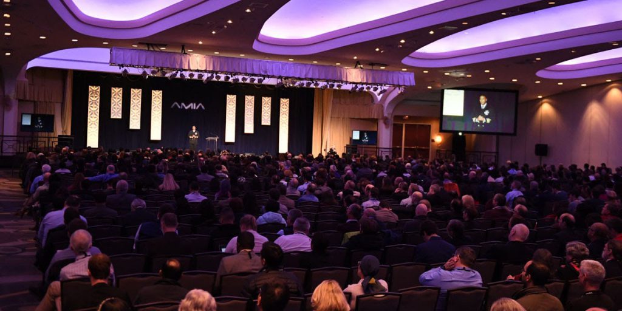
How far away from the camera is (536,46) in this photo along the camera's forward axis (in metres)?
16.2

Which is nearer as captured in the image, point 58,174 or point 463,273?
point 463,273

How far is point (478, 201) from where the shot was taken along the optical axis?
41.8 feet

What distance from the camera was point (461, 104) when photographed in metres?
23.1

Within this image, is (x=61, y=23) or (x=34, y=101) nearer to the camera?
(x=61, y=23)

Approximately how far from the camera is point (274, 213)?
7.91 meters

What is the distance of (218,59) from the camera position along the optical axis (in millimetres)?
18156

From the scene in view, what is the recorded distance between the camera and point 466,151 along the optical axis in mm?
29875

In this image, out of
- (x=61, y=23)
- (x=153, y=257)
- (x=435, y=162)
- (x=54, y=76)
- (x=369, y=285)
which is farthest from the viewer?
(x=54, y=76)

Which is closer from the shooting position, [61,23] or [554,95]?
[61,23]

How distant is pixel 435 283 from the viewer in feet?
16.9

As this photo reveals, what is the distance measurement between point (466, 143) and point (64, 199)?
992 inches

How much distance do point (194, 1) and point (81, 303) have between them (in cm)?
1029

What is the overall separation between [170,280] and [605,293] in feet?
11.4

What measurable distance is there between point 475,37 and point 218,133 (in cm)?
1360

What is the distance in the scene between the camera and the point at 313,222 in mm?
8367

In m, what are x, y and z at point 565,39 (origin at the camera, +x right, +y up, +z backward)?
(6.35, 2.90, -15.50)

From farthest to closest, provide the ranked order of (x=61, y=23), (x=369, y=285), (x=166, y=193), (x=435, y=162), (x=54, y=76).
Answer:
(x=54, y=76) → (x=435, y=162) → (x=61, y=23) → (x=166, y=193) → (x=369, y=285)

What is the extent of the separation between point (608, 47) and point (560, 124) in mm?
9319

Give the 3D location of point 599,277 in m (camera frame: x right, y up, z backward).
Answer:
(2.13, -0.90, -4.59)

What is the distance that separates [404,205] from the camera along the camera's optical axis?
9992 millimetres

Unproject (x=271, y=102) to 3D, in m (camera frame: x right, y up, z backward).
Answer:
(-1.87, 2.49, -29.17)

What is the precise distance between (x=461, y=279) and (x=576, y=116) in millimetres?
20472
